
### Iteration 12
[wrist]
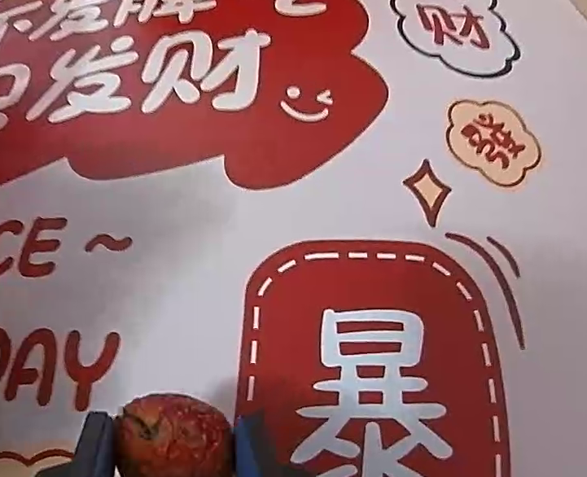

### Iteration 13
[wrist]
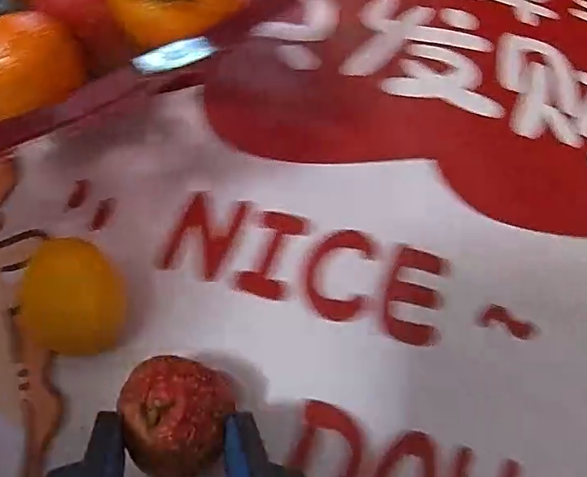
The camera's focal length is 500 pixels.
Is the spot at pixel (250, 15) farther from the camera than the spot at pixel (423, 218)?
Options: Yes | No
No
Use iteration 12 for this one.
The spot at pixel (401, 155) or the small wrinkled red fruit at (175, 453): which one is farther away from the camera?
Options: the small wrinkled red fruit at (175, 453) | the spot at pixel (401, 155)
the spot at pixel (401, 155)
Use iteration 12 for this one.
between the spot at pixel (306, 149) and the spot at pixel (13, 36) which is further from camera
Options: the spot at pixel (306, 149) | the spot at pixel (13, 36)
the spot at pixel (13, 36)
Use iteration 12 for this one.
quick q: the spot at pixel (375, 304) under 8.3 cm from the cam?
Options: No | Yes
No
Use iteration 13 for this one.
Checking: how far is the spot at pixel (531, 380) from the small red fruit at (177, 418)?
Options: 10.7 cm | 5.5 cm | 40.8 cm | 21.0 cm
10.7 cm
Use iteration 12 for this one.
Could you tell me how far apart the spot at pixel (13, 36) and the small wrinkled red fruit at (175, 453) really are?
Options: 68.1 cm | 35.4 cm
35.4 cm
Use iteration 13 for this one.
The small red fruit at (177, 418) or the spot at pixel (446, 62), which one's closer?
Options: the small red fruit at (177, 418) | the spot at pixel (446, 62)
the small red fruit at (177, 418)
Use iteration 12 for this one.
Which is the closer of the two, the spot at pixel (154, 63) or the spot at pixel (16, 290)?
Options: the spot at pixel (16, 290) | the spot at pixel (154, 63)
the spot at pixel (16, 290)
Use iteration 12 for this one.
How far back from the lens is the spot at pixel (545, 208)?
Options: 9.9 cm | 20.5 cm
20.5 cm
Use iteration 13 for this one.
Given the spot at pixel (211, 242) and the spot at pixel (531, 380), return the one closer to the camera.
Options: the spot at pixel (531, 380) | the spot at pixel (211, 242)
the spot at pixel (531, 380)
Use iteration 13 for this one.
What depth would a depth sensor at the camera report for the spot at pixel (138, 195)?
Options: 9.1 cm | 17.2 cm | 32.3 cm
17.2 cm
